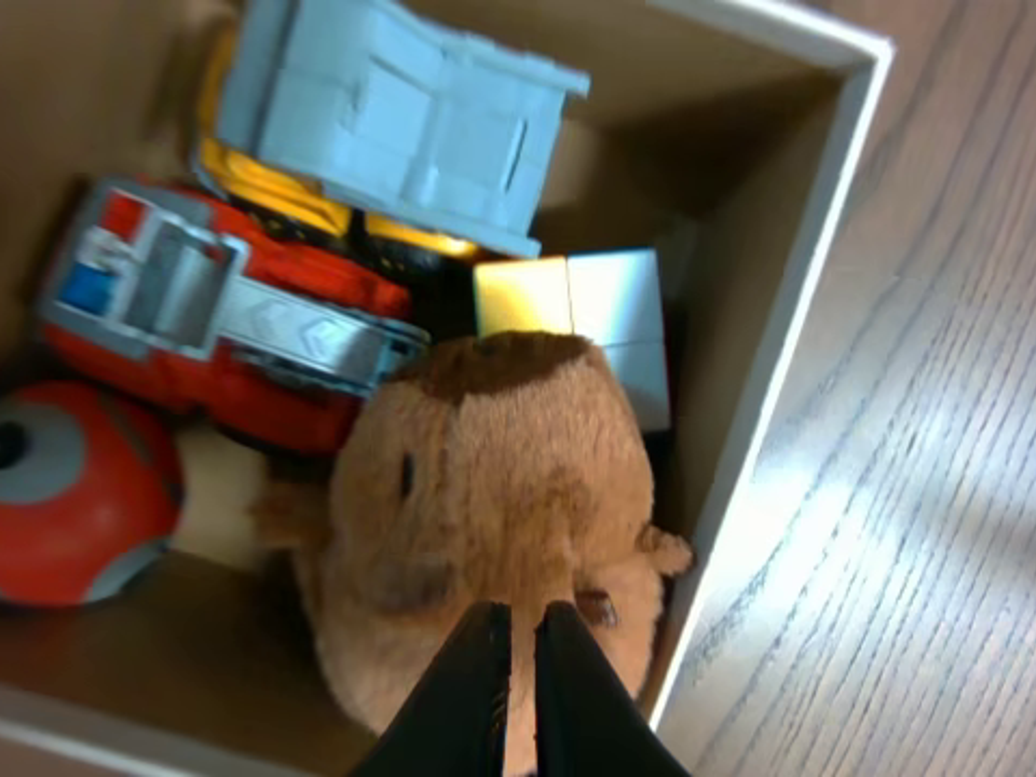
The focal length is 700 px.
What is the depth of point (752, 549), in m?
0.248
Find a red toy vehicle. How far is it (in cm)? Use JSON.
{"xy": [221, 320], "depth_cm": 16.2}
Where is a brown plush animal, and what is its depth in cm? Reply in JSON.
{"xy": [486, 506], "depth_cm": 12.6}
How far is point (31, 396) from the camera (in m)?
0.177
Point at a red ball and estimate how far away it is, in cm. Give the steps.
Location: (55, 493)
Edges: (37, 604), (74, 383)
Apparent size = sqrt((74 - 37)**2 + (604 - 383)**2) = 224 px
Physical size ~ 5.6 cm
Depth = focal length * physical size / apparent size = 700 * 5.6 / 224 = 17.5 cm
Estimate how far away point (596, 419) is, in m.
0.133
